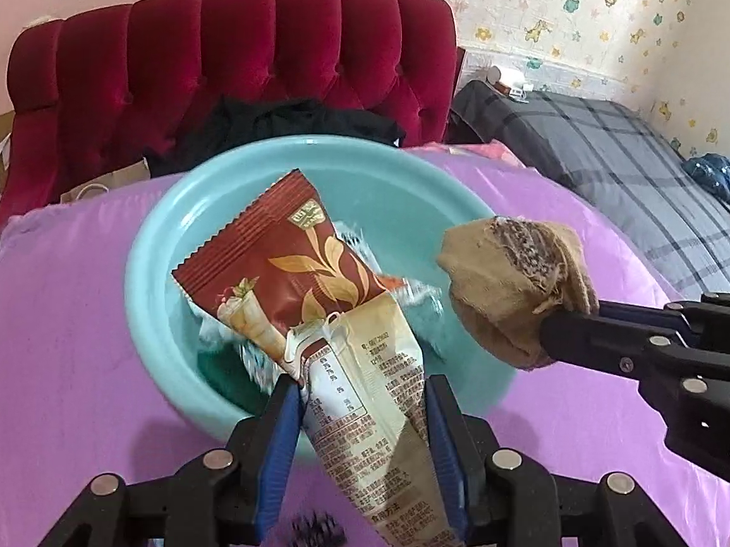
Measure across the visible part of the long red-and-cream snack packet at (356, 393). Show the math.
Physical size ≈ 4.4 cm
Edges: (306, 432), (419, 346)
Apparent size = √((419 − 306)² + (432 − 346)²) = 142 px
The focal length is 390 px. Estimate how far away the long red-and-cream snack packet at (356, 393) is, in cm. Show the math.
Depth = focal length × physical size ÷ apparent size = 390 × 4.4 ÷ 142 = 12.1 cm
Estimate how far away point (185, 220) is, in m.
0.26
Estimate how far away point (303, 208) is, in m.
0.12
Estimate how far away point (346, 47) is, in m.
0.88
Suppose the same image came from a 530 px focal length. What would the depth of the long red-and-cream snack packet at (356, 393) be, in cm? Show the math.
Depth = focal length × physical size ÷ apparent size = 530 × 4.4 ÷ 142 = 16.4 cm
